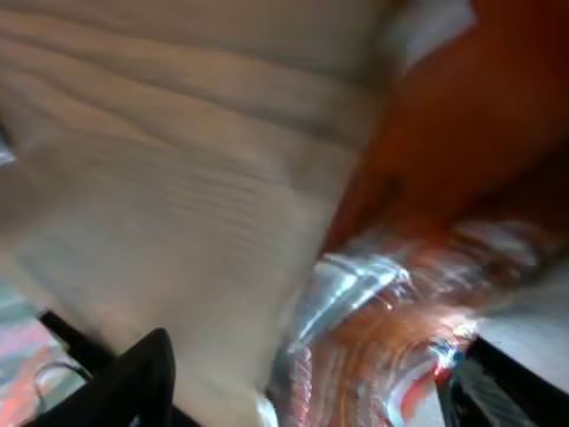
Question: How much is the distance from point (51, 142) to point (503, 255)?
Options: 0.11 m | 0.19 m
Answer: 0.19 m

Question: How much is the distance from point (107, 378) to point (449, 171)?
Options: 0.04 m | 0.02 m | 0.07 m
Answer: 0.07 m

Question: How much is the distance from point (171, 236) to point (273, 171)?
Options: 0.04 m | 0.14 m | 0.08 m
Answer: 0.08 m

